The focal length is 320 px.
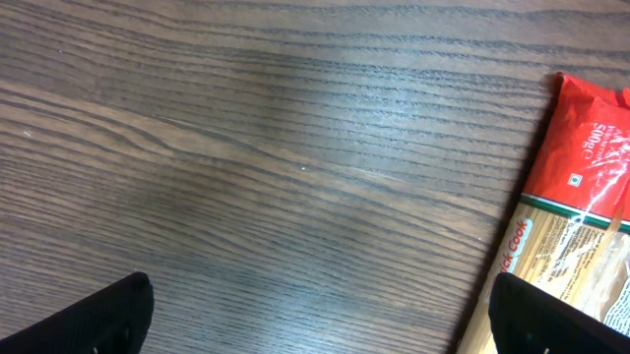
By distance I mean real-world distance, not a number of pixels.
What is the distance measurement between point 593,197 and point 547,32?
0.09 meters

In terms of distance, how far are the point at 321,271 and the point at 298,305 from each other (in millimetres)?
24

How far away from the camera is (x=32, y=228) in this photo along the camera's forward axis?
0.17m

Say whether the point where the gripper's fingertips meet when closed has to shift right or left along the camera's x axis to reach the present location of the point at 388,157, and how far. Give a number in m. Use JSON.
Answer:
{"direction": "right", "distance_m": 0.040}

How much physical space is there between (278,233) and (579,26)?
0.641 ft

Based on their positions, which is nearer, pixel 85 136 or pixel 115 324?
pixel 115 324

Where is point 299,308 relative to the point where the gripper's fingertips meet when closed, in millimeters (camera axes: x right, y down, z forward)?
(-9, 42, 91)

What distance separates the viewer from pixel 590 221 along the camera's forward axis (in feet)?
0.53

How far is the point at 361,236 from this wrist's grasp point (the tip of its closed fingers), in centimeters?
8.9

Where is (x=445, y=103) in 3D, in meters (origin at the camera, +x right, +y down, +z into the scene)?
(0.069, -0.040, 0.171)

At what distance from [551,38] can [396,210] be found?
12.3 cm

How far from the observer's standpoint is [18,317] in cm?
18.1

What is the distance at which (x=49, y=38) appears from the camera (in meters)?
0.16

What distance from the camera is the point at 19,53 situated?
0.526 feet

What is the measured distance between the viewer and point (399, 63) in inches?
6.58

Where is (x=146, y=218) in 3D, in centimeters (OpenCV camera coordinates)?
(-9.4, 2.2, 17.5)

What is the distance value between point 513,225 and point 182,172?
18.4 cm

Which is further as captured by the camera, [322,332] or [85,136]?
[322,332]

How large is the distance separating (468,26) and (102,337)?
19.6cm

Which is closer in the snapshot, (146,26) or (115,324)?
(115,324)

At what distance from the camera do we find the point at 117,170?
0.559ft

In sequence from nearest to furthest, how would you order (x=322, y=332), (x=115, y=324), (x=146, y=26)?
1. (x=115, y=324)
2. (x=146, y=26)
3. (x=322, y=332)

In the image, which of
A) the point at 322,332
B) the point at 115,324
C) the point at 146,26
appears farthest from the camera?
the point at 322,332

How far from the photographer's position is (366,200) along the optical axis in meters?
0.18

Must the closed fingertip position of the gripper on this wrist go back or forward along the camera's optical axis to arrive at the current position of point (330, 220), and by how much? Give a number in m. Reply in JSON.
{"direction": "forward", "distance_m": 0.083}

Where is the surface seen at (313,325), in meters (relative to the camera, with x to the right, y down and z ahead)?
(-0.002, 0.087, 0.188)

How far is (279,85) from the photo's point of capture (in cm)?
16.7
